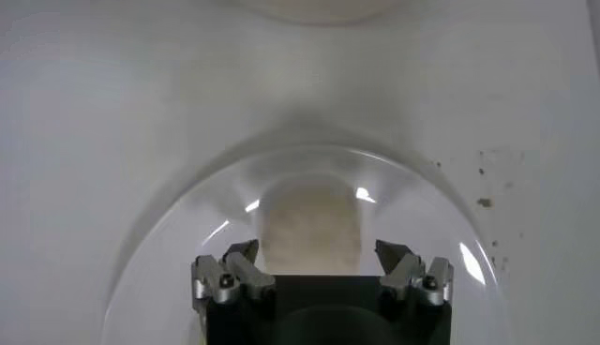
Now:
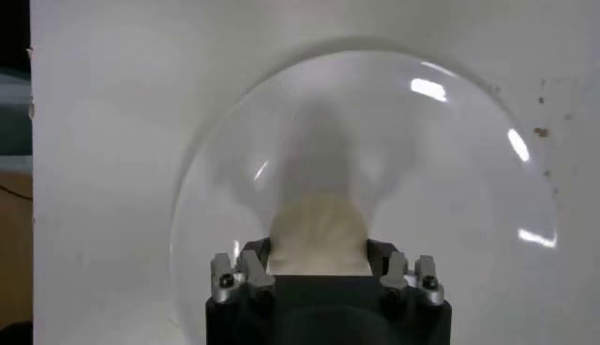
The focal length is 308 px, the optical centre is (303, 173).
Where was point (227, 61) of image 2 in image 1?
[159, 161]
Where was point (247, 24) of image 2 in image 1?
[179, 122]
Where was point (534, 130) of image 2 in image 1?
[478, 201]
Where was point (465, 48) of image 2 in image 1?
[403, 127]
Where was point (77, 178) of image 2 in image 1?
out of view
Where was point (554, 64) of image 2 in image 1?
[488, 135]
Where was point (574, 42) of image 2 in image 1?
[503, 114]
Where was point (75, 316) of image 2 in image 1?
out of view
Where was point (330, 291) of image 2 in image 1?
on the gripper
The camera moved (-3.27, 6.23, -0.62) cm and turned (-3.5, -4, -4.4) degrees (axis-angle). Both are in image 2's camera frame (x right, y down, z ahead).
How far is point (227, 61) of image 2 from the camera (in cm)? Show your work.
In image 1: (159, 161)
Lens distortion: small
Corrected for the turn = (159, 161) rotated by (3.5, 4, 4.4) degrees = (186, 133)
Shift in y = 133 − 61 = 72 px
Pixels from centre = 133 − 173 = -40 px
Depth = (focal length × move down − pixels from centre × move ahead) / shift = (308 × 6.23 − (-40) × (-0.62)) / 72 = (1918.84 − 24.8) / 72 = 1894.04 / 72 = 26.3 cm
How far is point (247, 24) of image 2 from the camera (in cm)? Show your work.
In image 1: (179, 122)
Lens distortion: small
Corrected for the turn = (179, 122) rotated by (3.5, 4, 4.4) degrees = (207, 95)
Shift in y = 95 − 24 = 71 px
Pixels from centre = 95 − 173 = -78 px
Depth = (focal length × move down − pixels from centre × move ahead) / shift = (308 × 6.23 − (-78) × (-0.62)) / 71 = (1918.84 − 48.36) / 71 = 1870.48 / 71 = 26.3 cm
